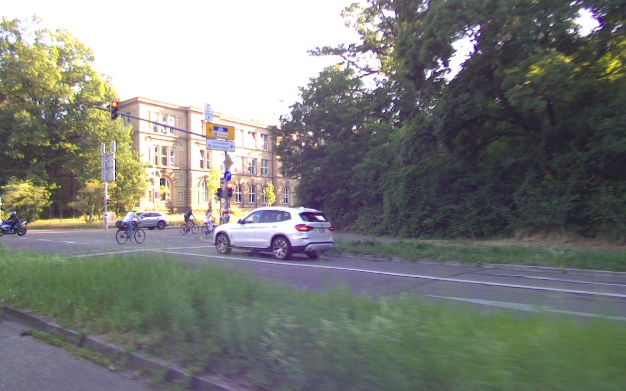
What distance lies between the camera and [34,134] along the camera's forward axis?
50.3 metres

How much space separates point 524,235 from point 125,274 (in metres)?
15.9

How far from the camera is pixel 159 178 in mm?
59953

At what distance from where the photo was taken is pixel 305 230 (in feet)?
45.2

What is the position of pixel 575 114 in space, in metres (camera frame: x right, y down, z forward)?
(9.85, -2.95, 18.44)

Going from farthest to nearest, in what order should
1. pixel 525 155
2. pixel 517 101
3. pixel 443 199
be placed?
pixel 443 199 > pixel 525 155 > pixel 517 101

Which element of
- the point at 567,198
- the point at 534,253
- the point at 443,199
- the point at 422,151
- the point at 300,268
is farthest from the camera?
the point at 443,199

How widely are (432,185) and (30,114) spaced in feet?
163

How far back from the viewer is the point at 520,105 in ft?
58.4

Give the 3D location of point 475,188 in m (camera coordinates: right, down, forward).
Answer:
(9.39, -0.35, 27.55)

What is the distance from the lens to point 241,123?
73354mm

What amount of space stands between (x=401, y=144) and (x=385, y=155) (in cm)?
108

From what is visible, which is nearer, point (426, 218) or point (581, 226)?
point (581, 226)

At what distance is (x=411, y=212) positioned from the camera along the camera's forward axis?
22.4 meters

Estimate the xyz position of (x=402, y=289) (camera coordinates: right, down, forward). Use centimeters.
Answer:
(171, 178, 900)

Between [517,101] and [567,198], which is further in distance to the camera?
[567,198]

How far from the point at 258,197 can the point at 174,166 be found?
716 inches

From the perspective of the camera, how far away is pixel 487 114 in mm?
19397

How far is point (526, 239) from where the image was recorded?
1832cm

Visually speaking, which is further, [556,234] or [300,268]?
[556,234]

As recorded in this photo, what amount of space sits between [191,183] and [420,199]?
4662 centimetres

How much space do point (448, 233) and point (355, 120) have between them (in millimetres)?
8260

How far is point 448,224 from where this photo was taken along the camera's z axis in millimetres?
22289
